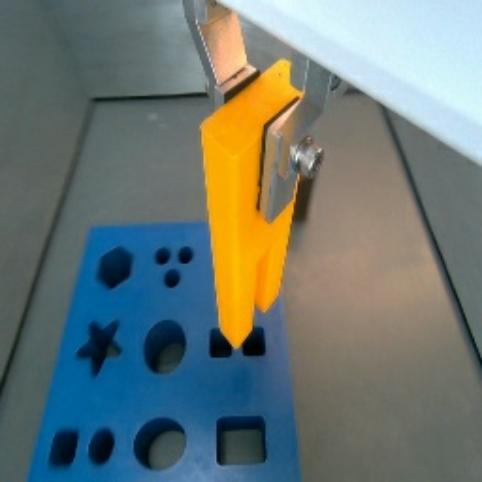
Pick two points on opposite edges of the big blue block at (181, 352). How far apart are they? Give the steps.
True size ≈ 22.5 cm
Edges: (61, 352), (287, 352)
Size in the image = 287 − 61 = 226 px
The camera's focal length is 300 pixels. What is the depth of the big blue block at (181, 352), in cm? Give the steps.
Depth = focal length × true size / size in the image = 300 × 22.5 / 226 = 29.9 cm
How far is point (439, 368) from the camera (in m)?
0.329
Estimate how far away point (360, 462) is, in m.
0.291
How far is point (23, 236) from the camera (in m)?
0.380
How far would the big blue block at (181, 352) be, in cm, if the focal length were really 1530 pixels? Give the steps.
Depth = focal length × true size / size in the image = 1530 × 22.5 / 226 = 152.3 cm
